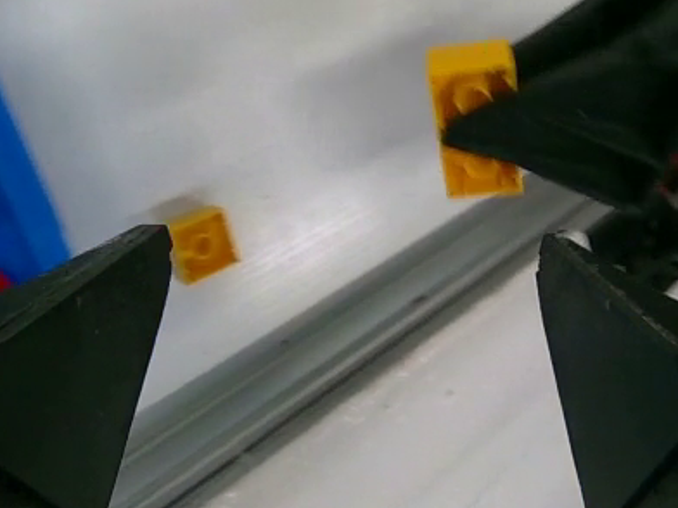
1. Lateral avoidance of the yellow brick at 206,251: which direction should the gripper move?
right
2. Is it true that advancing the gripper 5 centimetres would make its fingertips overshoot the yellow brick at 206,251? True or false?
false
